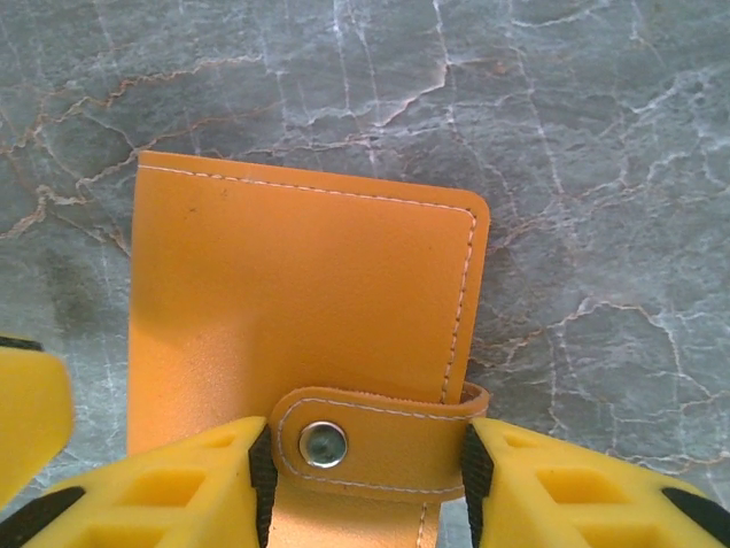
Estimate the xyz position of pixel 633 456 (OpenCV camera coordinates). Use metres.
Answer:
(0.060, 0.041, 0.099)

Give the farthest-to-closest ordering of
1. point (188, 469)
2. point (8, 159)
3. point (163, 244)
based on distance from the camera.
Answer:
point (8, 159), point (163, 244), point (188, 469)

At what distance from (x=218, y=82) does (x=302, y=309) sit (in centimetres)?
5.8

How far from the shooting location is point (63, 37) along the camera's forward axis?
0.109 metres

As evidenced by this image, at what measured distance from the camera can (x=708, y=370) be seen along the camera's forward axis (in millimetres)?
94

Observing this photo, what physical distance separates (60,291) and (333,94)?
90 millimetres

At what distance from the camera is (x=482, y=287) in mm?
100

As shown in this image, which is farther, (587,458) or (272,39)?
(272,39)

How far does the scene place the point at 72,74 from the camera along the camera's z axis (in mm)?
110

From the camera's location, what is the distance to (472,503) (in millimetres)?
87

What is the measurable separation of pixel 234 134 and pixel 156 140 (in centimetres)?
2.0

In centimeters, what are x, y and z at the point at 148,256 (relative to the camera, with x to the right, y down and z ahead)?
(-4.5, -0.4, 9.3)

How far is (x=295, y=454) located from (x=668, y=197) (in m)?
0.091

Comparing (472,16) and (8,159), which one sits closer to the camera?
(472,16)

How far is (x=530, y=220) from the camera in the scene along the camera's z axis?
0.096 metres

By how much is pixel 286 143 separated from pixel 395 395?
6.1 centimetres

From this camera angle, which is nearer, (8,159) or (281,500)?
(281,500)

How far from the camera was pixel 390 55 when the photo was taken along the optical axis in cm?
9.6

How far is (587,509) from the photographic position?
5.9cm

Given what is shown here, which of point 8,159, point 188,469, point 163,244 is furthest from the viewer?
point 8,159

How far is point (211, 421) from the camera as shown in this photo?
96 mm

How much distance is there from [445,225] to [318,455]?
5.0cm

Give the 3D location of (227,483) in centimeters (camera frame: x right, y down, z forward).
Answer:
(-2.0, 3.0, 6.6)
